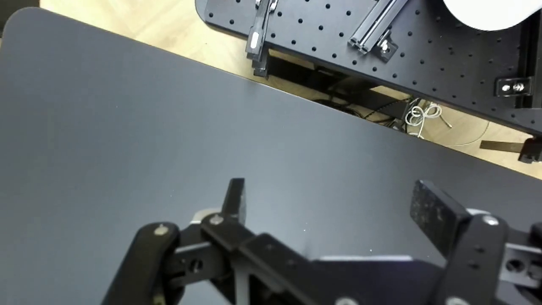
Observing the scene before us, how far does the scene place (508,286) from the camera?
0.55 metres

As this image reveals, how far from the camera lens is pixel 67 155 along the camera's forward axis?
21.01 inches

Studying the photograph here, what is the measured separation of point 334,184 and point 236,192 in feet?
1.35

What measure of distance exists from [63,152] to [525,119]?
72.9 cm

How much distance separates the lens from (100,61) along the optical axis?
513 mm

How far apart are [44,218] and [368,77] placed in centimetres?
59.7

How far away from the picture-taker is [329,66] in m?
0.47

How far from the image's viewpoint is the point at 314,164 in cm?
52.6

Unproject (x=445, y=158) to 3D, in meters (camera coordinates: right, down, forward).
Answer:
(0.290, 0.008, 0.521)

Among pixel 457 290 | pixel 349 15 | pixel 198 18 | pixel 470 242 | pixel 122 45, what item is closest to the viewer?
pixel 457 290

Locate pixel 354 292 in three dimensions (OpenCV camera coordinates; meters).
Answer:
(0.019, 0.032, 0.073)

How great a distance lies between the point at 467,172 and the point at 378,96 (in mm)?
805

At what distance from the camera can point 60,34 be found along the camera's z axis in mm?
510

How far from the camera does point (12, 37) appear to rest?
512 mm

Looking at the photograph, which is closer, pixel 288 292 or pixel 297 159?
pixel 288 292

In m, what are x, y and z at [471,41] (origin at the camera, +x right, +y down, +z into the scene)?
(0.280, -0.159, 0.438)

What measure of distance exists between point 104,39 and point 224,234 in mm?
525

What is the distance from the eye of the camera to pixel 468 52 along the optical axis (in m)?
0.44

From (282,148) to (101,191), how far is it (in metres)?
0.32

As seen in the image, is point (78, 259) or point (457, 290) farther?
point (78, 259)

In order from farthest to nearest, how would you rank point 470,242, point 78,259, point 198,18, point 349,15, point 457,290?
point 198,18
point 78,259
point 349,15
point 470,242
point 457,290

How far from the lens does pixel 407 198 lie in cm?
53.0
